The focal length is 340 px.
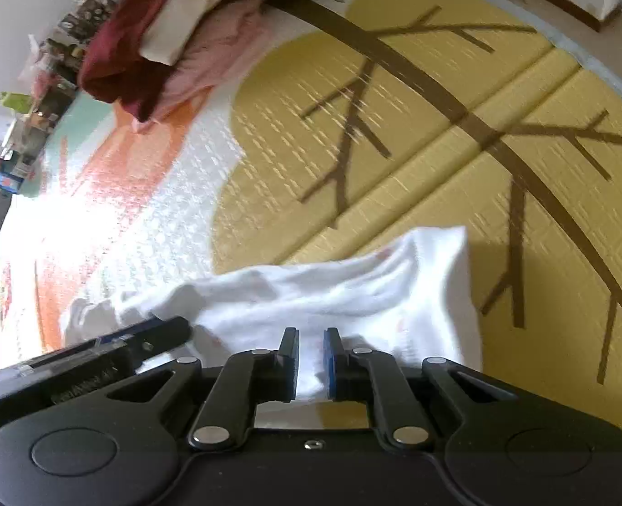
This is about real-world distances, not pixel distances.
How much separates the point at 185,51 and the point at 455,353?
0.301 meters

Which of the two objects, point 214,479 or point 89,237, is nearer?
point 214,479

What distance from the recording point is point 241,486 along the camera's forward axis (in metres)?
0.043

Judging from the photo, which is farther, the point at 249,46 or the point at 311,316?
the point at 249,46

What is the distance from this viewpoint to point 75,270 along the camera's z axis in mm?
299

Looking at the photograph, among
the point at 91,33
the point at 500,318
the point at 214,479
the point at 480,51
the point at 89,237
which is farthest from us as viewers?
the point at 91,33

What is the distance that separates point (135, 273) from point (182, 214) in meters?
0.064

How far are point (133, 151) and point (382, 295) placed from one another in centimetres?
28.7

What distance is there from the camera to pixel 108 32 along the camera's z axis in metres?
0.220

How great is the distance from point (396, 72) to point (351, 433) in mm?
212

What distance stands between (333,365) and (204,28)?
0.286 meters

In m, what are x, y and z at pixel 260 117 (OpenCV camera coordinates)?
(-0.037, -0.099, 0.233)

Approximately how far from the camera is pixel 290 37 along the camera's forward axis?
0.246 metres

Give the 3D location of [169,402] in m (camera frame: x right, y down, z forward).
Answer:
(-0.031, 0.032, 0.065)

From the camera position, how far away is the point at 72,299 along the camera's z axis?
290mm

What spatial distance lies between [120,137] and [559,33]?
42.6 centimetres

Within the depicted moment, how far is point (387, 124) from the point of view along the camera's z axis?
190 millimetres

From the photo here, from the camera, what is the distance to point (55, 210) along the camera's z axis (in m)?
0.376

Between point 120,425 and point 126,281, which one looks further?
point 126,281

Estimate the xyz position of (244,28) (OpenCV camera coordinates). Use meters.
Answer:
(-0.063, -0.210, 0.264)

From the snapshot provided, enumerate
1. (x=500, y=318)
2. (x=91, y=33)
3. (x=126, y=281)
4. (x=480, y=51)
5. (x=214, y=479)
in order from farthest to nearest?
(x=91, y=33)
(x=126, y=281)
(x=480, y=51)
(x=500, y=318)
(x=214, y=479)

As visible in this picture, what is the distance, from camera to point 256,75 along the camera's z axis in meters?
0.248

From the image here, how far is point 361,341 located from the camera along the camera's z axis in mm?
141
